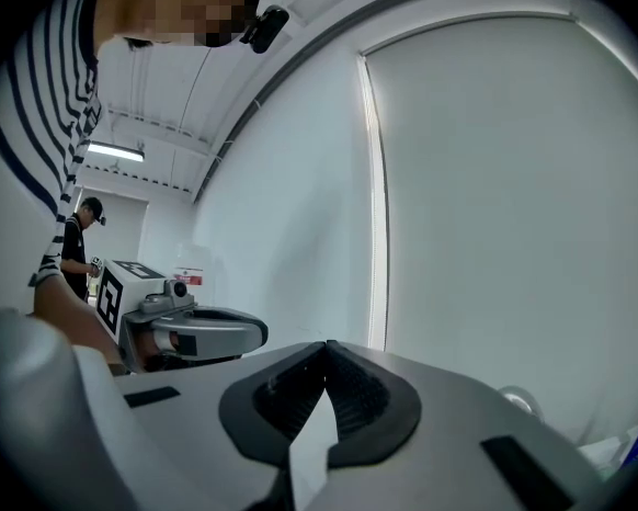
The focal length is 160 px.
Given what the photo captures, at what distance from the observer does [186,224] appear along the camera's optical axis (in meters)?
2.641

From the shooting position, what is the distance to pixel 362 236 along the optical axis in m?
0.393

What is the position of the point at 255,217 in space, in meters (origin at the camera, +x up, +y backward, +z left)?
(0.166, -0.697, 0.278)

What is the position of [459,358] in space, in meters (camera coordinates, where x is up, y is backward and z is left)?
(-0.230, -0.258, -0.313)

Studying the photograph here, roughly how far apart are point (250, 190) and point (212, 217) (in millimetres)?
855

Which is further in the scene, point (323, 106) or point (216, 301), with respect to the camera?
point (216, 301)

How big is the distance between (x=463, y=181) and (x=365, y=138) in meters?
0.322

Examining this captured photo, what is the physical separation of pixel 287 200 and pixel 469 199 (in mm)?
539

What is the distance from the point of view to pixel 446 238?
0.332 metres

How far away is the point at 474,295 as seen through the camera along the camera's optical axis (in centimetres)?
27.1

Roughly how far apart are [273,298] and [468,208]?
1.985 feet

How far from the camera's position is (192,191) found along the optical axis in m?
2.507

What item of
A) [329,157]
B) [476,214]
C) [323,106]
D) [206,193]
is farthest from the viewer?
[206,193]

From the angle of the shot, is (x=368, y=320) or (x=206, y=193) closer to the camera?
(x=368, y=320)

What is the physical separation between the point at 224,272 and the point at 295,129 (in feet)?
2.696

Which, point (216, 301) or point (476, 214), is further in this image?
point (216, 301)

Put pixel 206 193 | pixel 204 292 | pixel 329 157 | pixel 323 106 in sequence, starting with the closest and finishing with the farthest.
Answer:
pixel 329 157 < pixel 323 106 < pixel 204 292 < pixel 206 193

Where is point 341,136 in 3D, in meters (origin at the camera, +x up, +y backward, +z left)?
(0.372, -0.449, -0.066)

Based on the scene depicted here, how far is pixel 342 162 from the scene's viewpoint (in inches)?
16.60

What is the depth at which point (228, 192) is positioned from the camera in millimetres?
1137

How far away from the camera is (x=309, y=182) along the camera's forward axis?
493mm

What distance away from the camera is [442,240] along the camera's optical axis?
1.110 feet

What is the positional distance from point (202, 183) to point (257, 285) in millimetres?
2605
